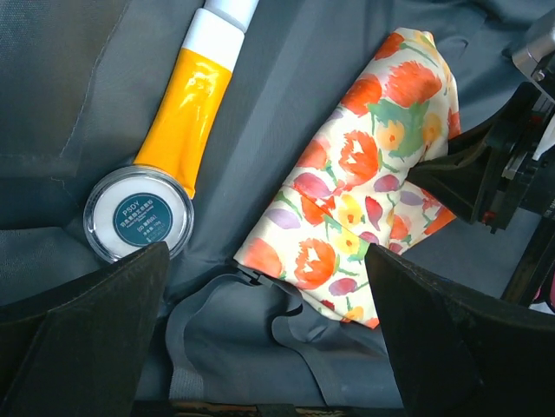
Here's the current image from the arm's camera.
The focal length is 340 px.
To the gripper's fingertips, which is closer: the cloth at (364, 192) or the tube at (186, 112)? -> The tube.
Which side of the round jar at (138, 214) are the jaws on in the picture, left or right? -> Right.
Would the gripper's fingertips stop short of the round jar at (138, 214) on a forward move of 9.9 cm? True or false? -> False.
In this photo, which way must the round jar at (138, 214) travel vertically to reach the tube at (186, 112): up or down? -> Up.
